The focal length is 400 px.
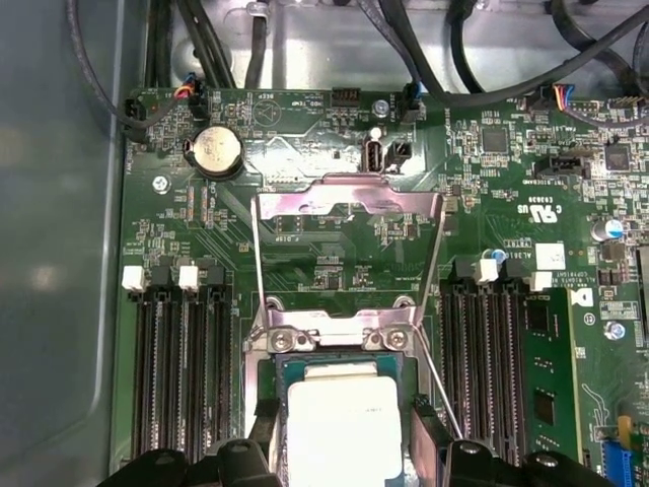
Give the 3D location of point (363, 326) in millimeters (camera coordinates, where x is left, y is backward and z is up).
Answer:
(-17, -164, -32)

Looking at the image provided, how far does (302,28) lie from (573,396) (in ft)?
0.643

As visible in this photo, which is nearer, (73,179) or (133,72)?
(73,179)

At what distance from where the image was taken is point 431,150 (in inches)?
7.06

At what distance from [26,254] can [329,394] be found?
0.111 m

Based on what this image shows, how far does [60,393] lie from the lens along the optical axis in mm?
130

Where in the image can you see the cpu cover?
[350,194]

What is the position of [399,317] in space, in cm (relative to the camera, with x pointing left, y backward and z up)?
(-3.2, -16.7, -2.9)

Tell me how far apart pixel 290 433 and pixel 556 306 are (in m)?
0.110

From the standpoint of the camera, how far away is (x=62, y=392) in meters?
0.130

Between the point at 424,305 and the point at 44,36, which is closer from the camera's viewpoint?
the point at 44,36

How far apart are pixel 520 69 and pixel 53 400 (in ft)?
0.795

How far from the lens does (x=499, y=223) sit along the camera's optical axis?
177 millimetres

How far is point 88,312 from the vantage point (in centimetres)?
14.7

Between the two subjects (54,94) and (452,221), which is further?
(452,221)

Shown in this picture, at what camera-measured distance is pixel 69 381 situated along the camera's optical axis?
135 mm

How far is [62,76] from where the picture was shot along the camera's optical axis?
13.0cm

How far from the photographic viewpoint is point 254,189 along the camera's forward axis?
6.80 inches
